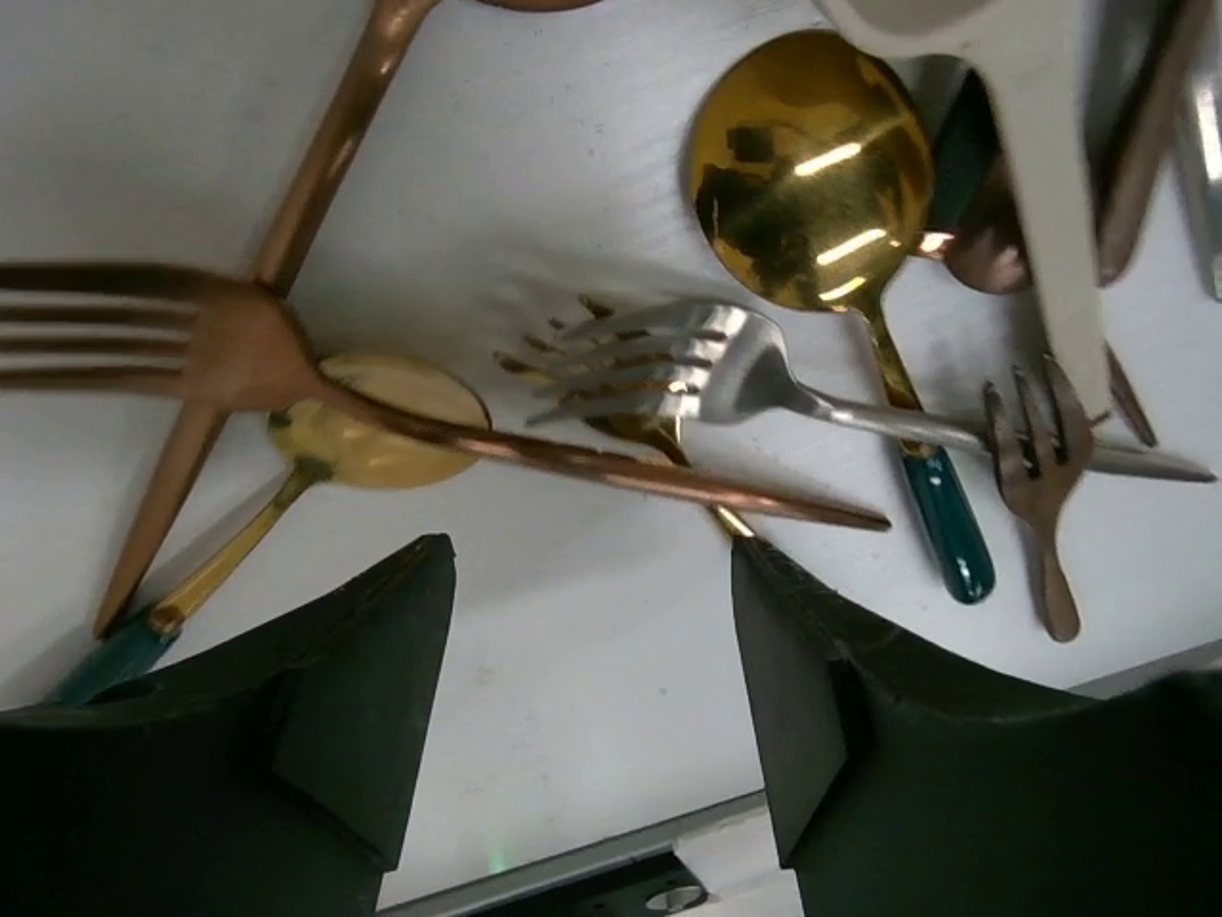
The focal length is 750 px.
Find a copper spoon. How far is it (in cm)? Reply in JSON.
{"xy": [146, 545], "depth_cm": 16.1}
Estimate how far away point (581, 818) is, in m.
0.319
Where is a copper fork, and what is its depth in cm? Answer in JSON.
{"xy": [210, 339], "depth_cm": 12.0}
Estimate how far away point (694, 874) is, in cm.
39.2
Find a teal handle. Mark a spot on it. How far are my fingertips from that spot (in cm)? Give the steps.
Where the fingertips would meet: pixel (587, 550), depth ≈ 14.9 cm
Teal handle: pixel (948, 516), depth ≈ 19.9 cm
Forward = object depth - fingertip depth = 19.9 - 14.9 = 5.0 cm
Right of the fingertips ≈ 9.5 cm
Down from the fingertips ≈ -0.3 cm
Straight-line distance = √(forward² + right² + down²) = √(5.0² + 9.5² + (-0.3)²) = 10.7 cm
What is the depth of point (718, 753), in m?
0.302
